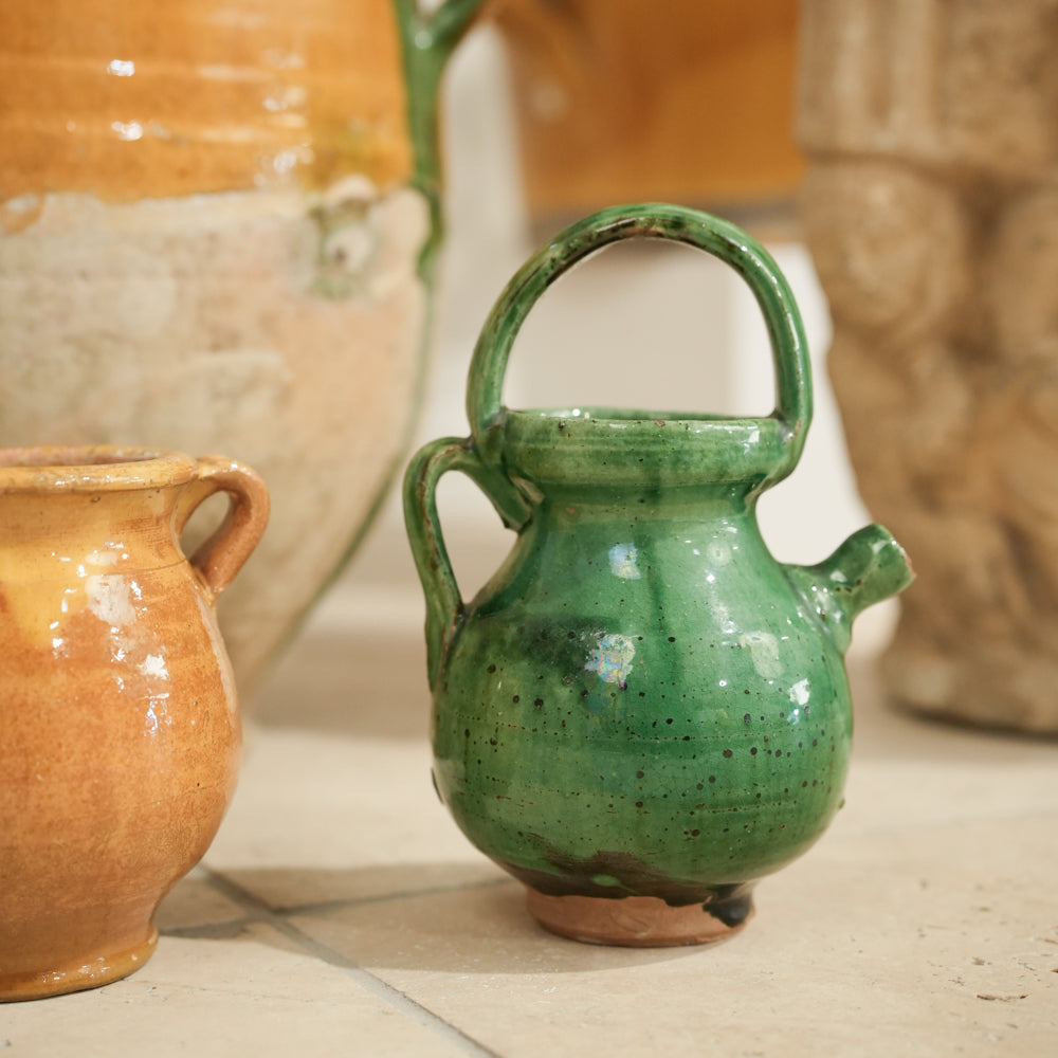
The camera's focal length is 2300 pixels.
Work out how far the green glazed jug is from the camera's viewpoint.
749 millimetres
What's the distance from my viewpoint to the side handle @ 434,539?
796 millimetres
Camera distance of the pot handle @ 648,227?
765 millimetres
please estimate depth for the jug rim @ 640,448
752 millimetres
If I drew a straight line from the jug rim @ 640,448 to the green glazed jug @ 637,633, how long would it be?
60 millimetres
